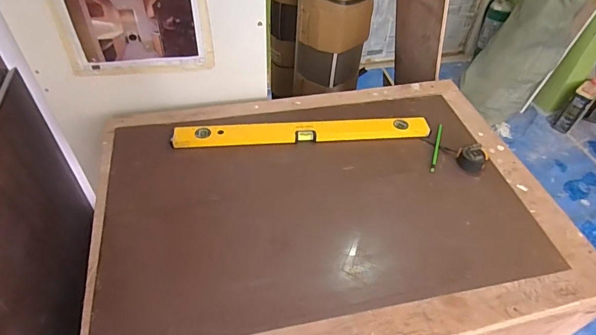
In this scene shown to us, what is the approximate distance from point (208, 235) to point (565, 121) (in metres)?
2.23

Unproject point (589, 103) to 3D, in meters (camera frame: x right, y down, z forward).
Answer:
(1.534, -0.336, 2.100)

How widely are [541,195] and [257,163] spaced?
0.62 metres

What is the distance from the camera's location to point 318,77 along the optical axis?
1.48 meters

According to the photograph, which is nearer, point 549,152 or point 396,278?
point 396,278

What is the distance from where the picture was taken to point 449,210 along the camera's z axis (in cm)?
82.5

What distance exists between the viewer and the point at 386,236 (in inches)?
30.85

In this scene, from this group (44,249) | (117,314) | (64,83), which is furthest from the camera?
(44,249)

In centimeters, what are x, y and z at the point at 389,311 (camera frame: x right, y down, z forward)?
(15.6, 24.4, 67.6)

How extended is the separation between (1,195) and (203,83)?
1.732ft

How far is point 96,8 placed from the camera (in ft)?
2.66

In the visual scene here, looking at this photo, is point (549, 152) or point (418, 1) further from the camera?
point (549, 152)

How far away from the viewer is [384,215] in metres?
0.82

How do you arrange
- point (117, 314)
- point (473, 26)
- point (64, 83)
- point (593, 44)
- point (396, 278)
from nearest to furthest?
point (117, 314) → point (396, 278) → point (64, 83) → point (593, 44) → point (473, 26)

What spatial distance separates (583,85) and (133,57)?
7.307 ft

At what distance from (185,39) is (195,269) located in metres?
0.52

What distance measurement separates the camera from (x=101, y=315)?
2.131 feet

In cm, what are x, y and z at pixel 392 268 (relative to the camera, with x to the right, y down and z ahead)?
(17.4, 18.5, 73.1)

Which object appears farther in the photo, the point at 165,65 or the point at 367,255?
the point at 165,65

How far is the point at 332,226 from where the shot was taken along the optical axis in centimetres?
78.3

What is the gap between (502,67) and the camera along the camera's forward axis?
214.6 centimetres

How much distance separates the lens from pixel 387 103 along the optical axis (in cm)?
106.6

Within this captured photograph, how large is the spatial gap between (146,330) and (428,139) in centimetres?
71.9
